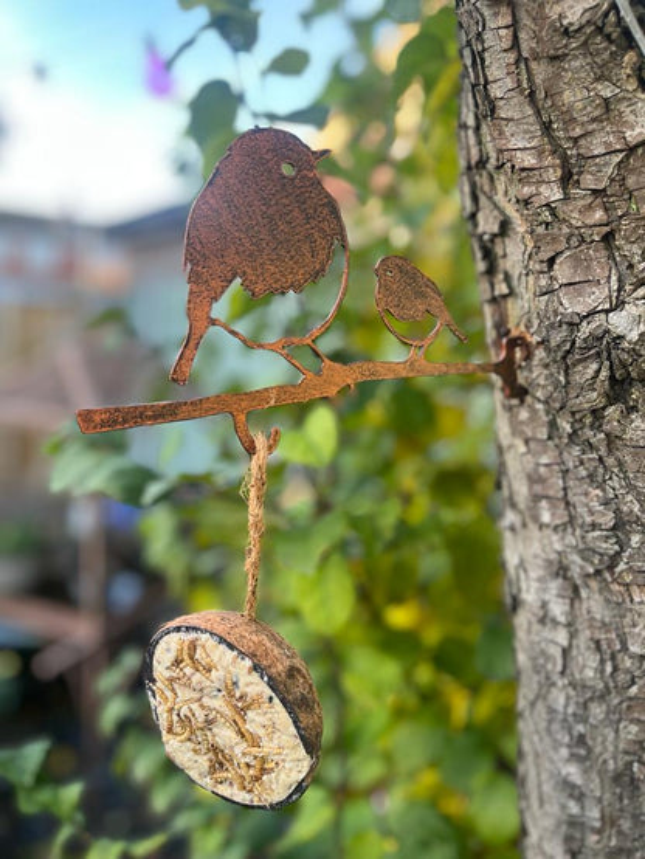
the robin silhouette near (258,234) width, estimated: 0.080 m
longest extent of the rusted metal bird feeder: 0.326 m
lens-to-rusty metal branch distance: 0.608 m
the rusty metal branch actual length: 0.224 m
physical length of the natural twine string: 0.093 m
